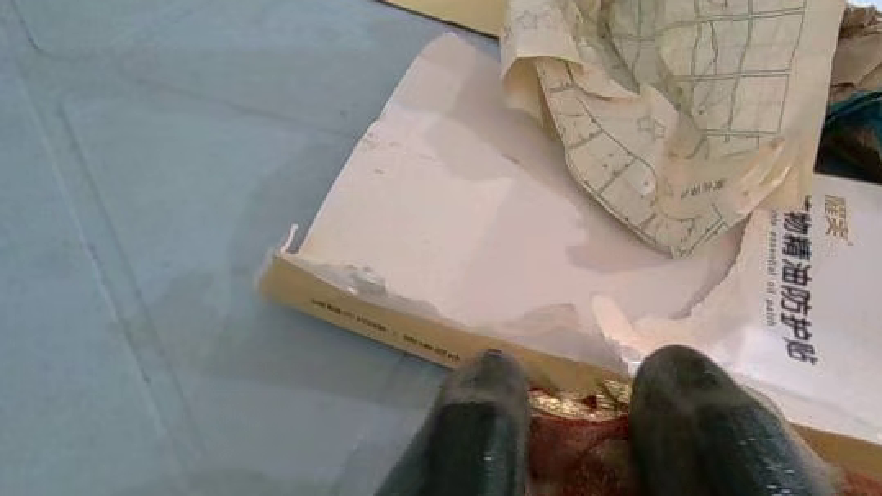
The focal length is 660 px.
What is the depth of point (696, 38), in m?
0.154
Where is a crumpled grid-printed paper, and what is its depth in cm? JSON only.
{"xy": [704, 89], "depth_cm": 15.3}
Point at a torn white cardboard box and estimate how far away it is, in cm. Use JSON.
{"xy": [491, 254], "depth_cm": 13.5}
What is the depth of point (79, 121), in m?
0.145
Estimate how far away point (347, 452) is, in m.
0.112
